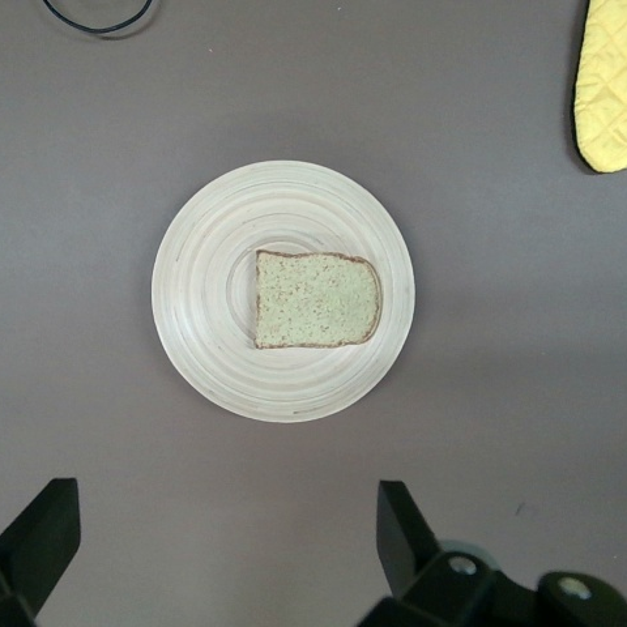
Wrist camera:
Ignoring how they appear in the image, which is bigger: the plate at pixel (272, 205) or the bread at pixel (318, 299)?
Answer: plate
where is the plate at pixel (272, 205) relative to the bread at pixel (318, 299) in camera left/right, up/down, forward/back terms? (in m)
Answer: left 0.053, then up 0.110, then forward 0.001
